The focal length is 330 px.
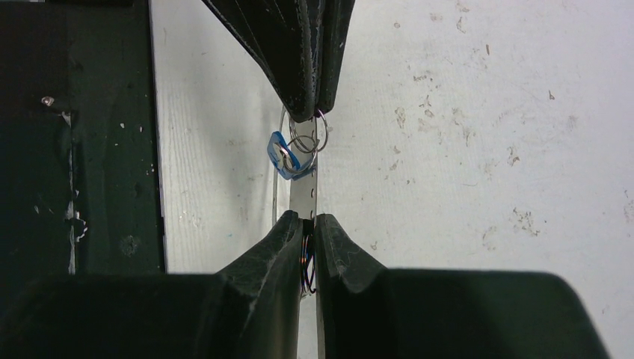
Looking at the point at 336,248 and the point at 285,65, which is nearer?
the point at 336,248

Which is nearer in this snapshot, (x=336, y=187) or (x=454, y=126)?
(x=336, y=187)

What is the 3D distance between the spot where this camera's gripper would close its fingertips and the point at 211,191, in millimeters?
154

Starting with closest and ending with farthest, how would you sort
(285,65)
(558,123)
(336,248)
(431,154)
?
(336,248)
(285,65)
(431,154)
(558,123)

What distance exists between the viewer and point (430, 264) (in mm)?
308

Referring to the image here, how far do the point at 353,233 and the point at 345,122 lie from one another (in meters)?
0.105

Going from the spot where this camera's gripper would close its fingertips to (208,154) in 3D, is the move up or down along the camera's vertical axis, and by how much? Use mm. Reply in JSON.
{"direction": "up", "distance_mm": 40}

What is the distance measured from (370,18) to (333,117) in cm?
11.7

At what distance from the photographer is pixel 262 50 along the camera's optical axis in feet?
0.421

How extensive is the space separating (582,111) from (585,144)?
0.129 ft

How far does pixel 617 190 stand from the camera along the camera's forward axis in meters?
0.367

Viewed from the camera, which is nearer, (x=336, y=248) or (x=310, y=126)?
(x=336, y=248)

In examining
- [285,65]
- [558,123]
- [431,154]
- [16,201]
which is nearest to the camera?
[285,65]

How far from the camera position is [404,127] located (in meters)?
0.324

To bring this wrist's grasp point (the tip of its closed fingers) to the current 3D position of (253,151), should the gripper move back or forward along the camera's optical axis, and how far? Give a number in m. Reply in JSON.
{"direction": "forward", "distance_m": 0.140}

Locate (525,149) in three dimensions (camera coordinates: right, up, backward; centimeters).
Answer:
(23.0, 3.2, -35.0)

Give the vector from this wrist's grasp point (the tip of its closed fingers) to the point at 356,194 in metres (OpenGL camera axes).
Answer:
(0.042, 0.004, -0.154)

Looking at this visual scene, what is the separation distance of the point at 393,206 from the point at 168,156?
8.14 inches

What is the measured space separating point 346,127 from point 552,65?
0.880 feet

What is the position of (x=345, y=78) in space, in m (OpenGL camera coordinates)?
(0.031, 0.098, -0.318)

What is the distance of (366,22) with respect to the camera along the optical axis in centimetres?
33.3

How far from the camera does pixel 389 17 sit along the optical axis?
340 mm

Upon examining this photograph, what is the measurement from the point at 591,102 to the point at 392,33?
0.840 feet

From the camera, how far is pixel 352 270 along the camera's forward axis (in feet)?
0.266

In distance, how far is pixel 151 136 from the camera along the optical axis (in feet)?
0.902

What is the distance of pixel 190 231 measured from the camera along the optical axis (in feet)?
0.883

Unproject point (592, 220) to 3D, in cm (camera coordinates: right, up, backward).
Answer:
(30.7, -4.6, -35.4)
